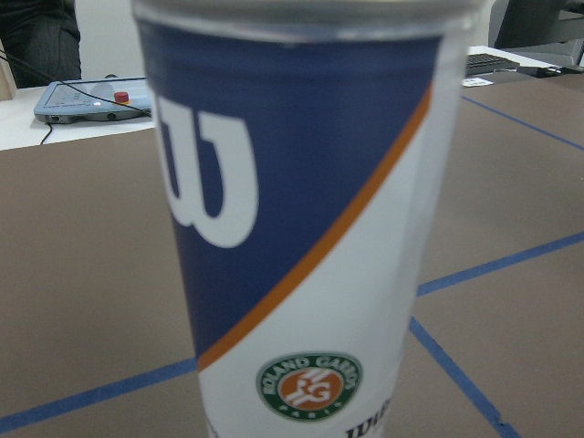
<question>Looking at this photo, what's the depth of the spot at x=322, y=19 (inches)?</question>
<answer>2.8in from the camera.</answer>
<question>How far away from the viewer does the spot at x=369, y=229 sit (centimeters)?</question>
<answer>I'd estimate 9.1cm.</answer>
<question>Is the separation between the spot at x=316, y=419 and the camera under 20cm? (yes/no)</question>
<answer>yes</answer>
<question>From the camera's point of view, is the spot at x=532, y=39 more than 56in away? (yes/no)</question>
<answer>no</answer>
